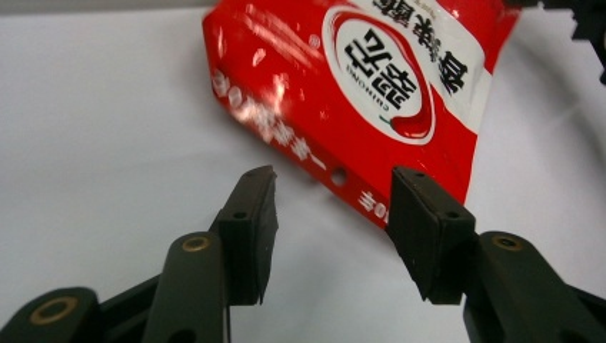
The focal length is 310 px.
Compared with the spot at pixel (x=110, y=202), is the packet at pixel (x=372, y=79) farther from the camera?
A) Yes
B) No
A
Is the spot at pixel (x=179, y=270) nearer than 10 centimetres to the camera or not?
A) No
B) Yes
B
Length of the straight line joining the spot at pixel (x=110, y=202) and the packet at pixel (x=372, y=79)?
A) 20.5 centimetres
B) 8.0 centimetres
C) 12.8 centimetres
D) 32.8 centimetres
C
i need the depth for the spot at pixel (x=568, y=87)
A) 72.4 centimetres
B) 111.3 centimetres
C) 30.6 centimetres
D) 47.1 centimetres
C
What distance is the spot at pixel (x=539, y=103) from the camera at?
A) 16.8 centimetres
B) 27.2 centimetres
B
